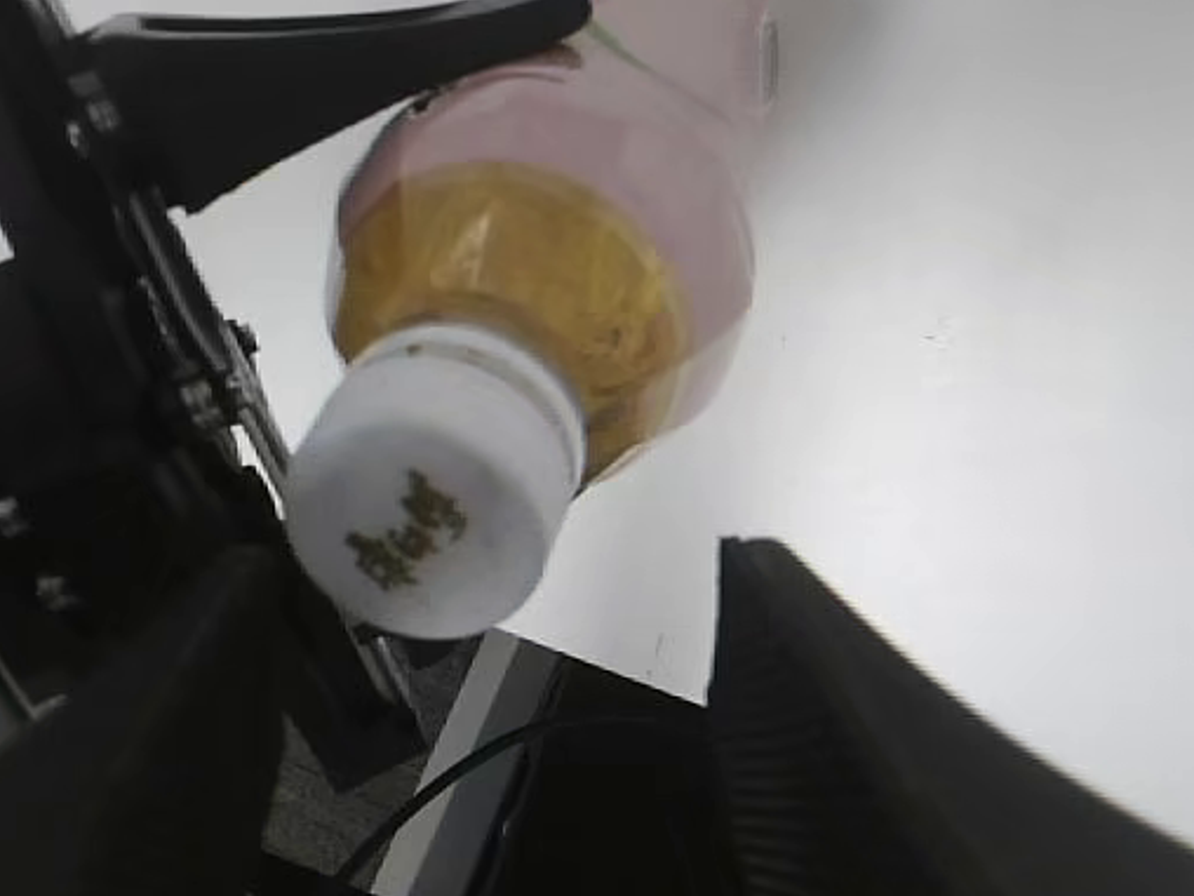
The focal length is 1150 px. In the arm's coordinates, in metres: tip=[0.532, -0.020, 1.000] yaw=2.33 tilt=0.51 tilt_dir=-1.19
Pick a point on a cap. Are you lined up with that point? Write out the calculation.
Cap: at (433, 511)
Spot straight below the gripper: (499, 624)
Offset right in the picture ≈ -0.004 m
Offset up in the picture ≈ 0.015 m
Picture right, in the arm's axes = (cos(yaw), sin(yaw)) = (cos(2.33), sin(2.33)) = (-0.688, 0.725)
Picture up, in the arm's axes = (-sin(yaw), cos(yaw)) = (-0.725, -0.688)
Move = offset right * picture right + offset up * picture up = -0.004 * (-0.688, 0.725) + 0.015 * (-0.725, -0.688) = (-0.008, -0.013) m
New position = tip + move = (0.532, -0.020) + (-0.008, -0.013) = (0.524, -0.033) m
Length of the move = sqrt((-0.008)^2 + (-0.013)^2) = 0.015 m
Lined up (within 0.02 m)? 0.015 < 0.02, so yes
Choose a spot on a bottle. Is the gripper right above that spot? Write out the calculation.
Bottle: at (567, 215)
Spot straight below the gripper: (499, 624)
Offset right in the picture ≈ -0.005 m, after correcting for the viewing angle (in raw pixels, the point is right of the landing spot)
Offset up in the picture ≈ 0.040 m
Picture right, in the arm's axes = (cos(yaw), sin(yaw)) = (cos(2.33), sin(2.33)) = (-0.688, 0.725)
Picture up, in the arm's axes = (-sin(yaw), cos(yaw)) = (-0.725, -0.688)
Move = offset right * picture right + offset up * picture up = -0.005 * (-0.688, 0.725) + 0.040 * (-0.725, -0.688) = (-0.026, -0.031) m
New position = tip + move = (0.532, -0.020) + (-0.026, -0.031) = (0.506, -0.051) m
Length of the move = sqrt((-0.026)^2 + (-0.031)^2) = 0.040 m
Lined up (within 0.02 m)? 0.040 >= 0.02, so no
